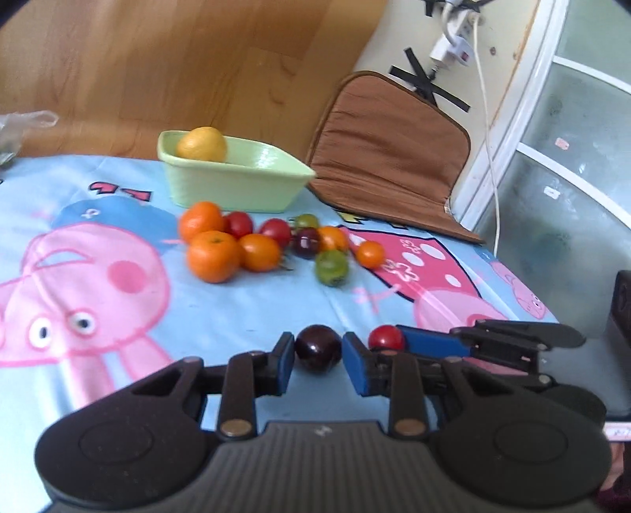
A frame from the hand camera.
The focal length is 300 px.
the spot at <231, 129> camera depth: 42 centimetres.
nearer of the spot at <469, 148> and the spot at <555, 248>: The spot at <555, 248>.
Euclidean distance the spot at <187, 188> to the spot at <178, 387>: 23 centimetres.
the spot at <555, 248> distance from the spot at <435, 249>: 35 centimetres.
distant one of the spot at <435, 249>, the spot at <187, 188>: The spot at <435, 249>.
